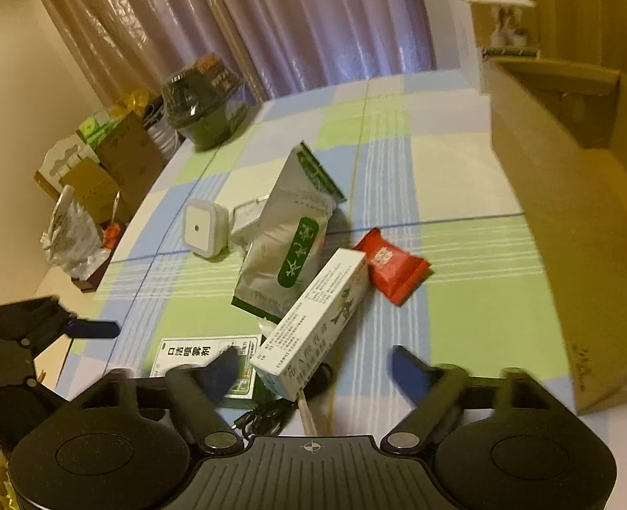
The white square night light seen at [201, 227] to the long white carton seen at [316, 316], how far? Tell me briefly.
Approximately 8.4 inches.
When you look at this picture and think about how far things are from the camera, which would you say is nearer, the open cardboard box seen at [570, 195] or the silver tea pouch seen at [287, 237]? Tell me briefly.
The open cardboard box.
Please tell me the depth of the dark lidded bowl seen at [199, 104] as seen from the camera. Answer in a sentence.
The dark lidded bowl seen at [199, 104] sits about 20.0 inches away.
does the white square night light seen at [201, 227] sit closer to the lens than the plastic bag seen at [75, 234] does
Yes
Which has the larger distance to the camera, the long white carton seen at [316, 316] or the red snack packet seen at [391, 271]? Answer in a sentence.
The red snack packet lies farther out.
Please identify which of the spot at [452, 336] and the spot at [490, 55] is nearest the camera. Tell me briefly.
The spot at [452, 336], by the look of it.
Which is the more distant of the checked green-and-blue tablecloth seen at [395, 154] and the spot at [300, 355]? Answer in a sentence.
The checked green-and-blue tablecloth seen at [395, 154] is further.
